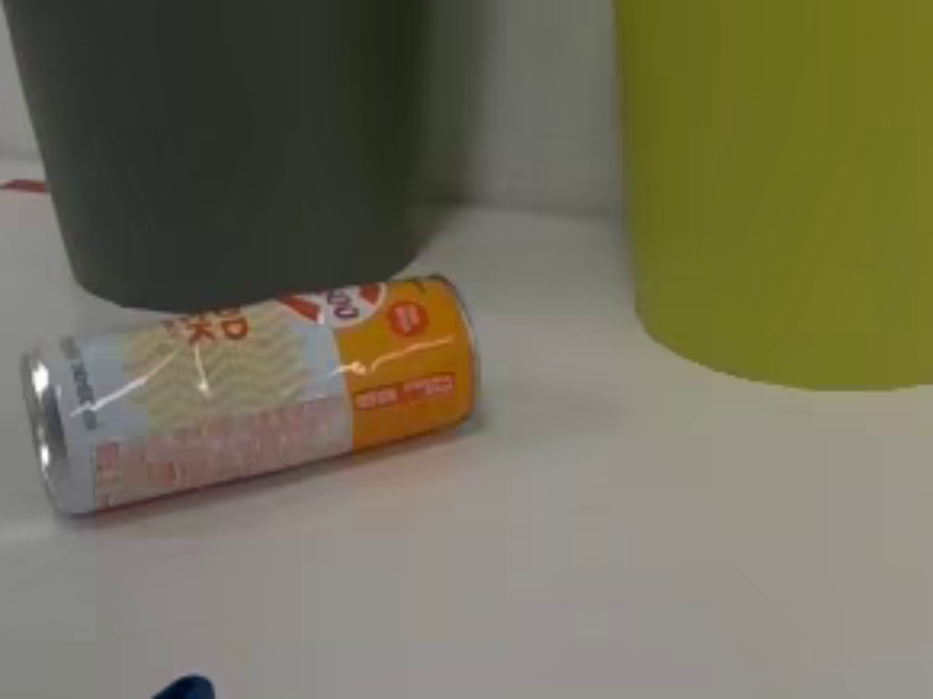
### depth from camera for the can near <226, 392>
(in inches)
Around 14.9 inches.

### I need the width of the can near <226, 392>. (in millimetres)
Around 51 millimetres.

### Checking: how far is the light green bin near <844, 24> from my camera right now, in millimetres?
Around 415 millimetres.

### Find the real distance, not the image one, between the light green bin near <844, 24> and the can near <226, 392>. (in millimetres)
Around 229 millimetres.

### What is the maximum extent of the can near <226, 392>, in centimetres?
Around 13.5 centimetres.

